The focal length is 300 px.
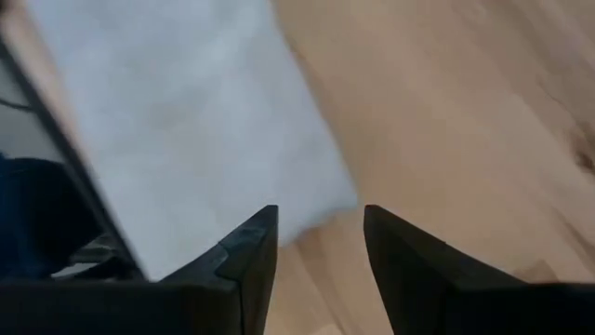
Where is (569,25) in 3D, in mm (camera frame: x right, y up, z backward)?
(157, 80, -171)

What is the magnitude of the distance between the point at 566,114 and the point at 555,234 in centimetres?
7.1

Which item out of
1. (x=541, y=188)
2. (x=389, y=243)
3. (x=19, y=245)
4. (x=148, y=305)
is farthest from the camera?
(x=19, y=245)

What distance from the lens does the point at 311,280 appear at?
21.1 centimetres

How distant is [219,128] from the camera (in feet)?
0.678

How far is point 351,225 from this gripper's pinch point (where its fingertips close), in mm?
100

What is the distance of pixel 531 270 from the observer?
0.596 ft

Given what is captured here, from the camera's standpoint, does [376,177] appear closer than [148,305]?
No

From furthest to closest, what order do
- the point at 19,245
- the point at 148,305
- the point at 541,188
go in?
the point at 19,245 > the point at 541,188 > the point at 148,305

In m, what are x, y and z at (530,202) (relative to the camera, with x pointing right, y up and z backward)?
(0.141, -0.022, -0.180)

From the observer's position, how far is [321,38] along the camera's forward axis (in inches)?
7.85

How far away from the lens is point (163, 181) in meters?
0.211

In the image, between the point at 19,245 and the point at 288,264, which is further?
the point at 19,245

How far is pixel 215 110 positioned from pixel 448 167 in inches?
6.19

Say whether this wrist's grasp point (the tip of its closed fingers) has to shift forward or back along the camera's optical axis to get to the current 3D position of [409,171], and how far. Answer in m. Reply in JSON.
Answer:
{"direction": "forward", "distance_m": 0.084}

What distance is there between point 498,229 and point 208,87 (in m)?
0.208

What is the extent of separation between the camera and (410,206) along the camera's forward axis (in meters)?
0.194

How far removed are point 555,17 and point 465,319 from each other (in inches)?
7.95

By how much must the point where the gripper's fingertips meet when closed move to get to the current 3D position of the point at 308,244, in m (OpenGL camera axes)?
(-0.002, -0.036, -0.101)

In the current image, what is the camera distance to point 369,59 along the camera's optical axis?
194 mm

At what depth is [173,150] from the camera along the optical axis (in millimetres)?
211

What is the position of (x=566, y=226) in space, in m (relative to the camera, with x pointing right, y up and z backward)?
(0.160, -0.036, -0.177)

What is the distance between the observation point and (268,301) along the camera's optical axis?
8.7cm

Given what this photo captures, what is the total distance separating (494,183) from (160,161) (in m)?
0.220

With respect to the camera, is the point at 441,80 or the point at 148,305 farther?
the point at 441,80

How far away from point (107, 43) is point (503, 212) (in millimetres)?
287

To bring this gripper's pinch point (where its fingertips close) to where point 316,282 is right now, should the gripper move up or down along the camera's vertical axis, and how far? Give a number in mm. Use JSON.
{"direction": "down", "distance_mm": 63}
